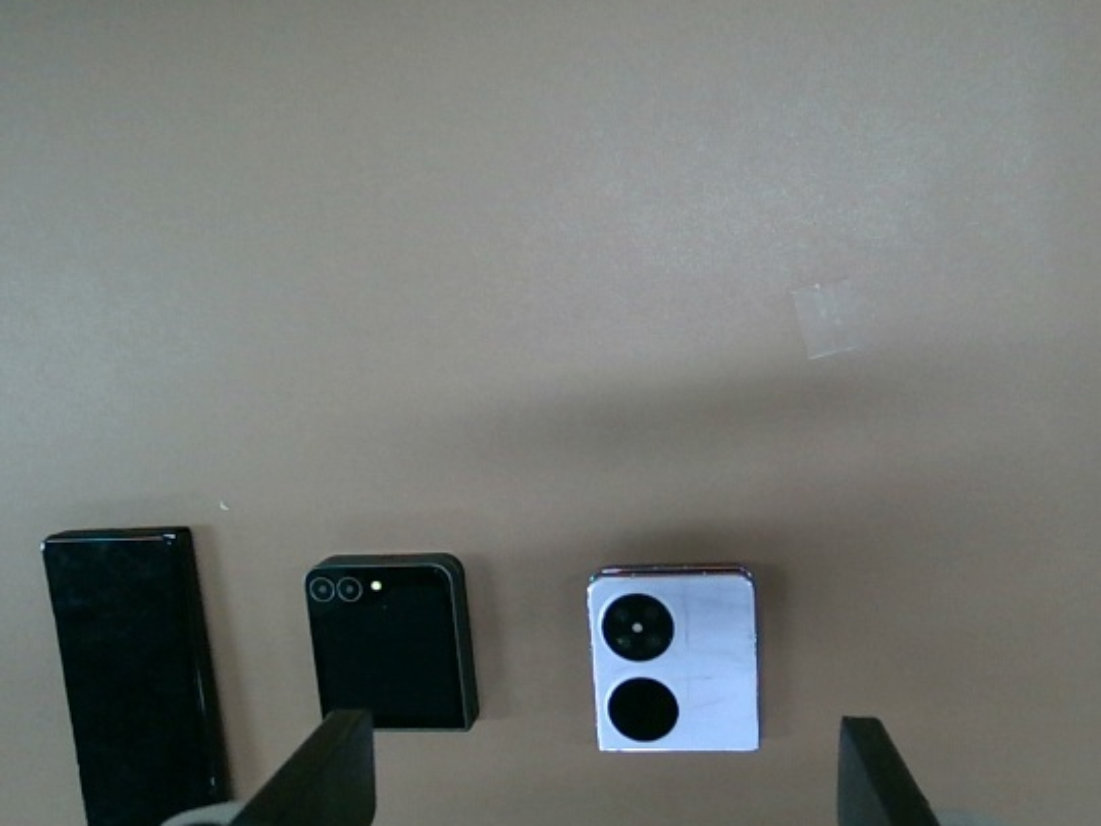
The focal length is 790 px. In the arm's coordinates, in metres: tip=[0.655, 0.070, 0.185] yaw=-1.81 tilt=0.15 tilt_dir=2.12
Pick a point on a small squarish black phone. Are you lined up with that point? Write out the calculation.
Small squarish black phone: pixel (394, 641)
Where the gripper would land: (680, 490)
Gap right in the image: about -0.132 m
Gap up in the image: about -0.068 m
Image right, in the arm's axes = (cos(yaw), sin(yaw)) = (cos(-1.81), sin(-1.81)) = (-0.237, -0.972)
Image up, in the arm's axes = (-sin(yaw), cos(yaw)) = (0.972, -0.237)
Move = gap right * image right + gap up * image up = -0.132 * (-0.237, -0.972) + (-0.068) * (0.972, -0.237) = (-0.035, 0.144) m
Goal = tip + move = (0.655, 0.070) + (-0.035, 0.144) = (0.620, 0.214) m
Distance to move = sqrt((-0.035)^2 + 0.144^2) = 0.148 m
Lined up (within 0.02 m)? 0.148 >= 0.02, so no
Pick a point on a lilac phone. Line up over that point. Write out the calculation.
Lilac phone: pixel (677, 661)
Where the gripper would land: (680, 490)
Gap right in the image: about -0.001 m
Gap up in the image: about -0.074 m
Image right, in the arm's axes = (cos(yaw), sin(yaw)) = (cos(-1.81), sin(-1.81)) = (-0.237, -0.972)
Image up, in the arm's axes = (-sin(yaw), cos(yaw)) = (0.972, -0.237)
Move = gap right * image right + gap up * image up = -0.001 * (-0.237, -0.972) + (-0.074) * (0.972, -0.237) = (-0.072, 0.019) m
Goal = tip + move = (0.655, 0.070) + (-0.072, 0.019) = (0.583, 0.089) m
Distance to move = sqrt((-0.072)^2 + 0.019^2) = 0.074 m
Already lined up (within 0.02 m)? 0.074 >= 0.02, so no
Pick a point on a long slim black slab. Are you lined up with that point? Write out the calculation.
Long slim black slab: pixel (133, 676)
Where the gripper would land: (680, 490)
Gap right in the image: about -0.270 m
Gap up in the image: about -0.093 m
Image right, in the arm's axes = (cos(yaw), sin(yaw)) = (cos(-1.81), sin(-1.81)) = (-0.237, -0.972)
Image up, in the arm's axes = (-sin(yaw), cos(yaw)) = (0.972, -0.237)
Move = gap right * image right + gap up * image up = -0.270 * (-0.237, -0.972) + (-0.093) * (0.972, -0.237) = (-0.026, 0.284) m
Goal = tip + move = (0.655, 0.070) + (-0.026, 0.284) = (0.629, 0.354) m
Distance to move = sqrt((-0.026)^2 + 0.284^2) = 0.285 m
Lined up (within 0.02 m)? 0.285 >= 0.02, so no
